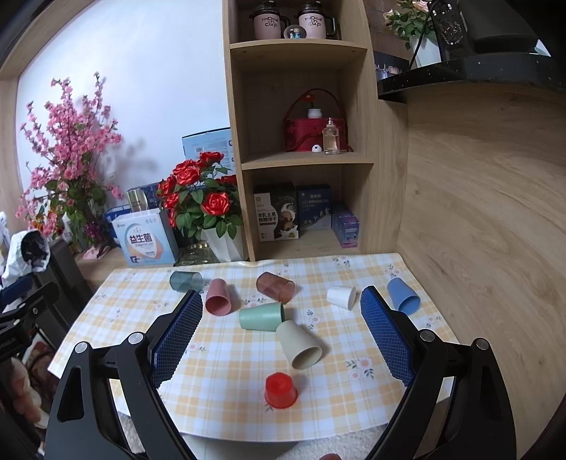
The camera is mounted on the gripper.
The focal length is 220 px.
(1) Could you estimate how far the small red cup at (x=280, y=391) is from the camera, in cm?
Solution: Around 30.4 cm
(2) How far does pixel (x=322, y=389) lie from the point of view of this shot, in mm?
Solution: Around 356 mm
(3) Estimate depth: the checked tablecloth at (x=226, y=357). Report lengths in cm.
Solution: Around 44.1 cm
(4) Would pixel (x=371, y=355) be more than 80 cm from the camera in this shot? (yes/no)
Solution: No
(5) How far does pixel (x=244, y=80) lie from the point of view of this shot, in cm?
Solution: Around 74.6 cm
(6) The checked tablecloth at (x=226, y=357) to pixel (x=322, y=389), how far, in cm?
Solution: Around 22.7 cm
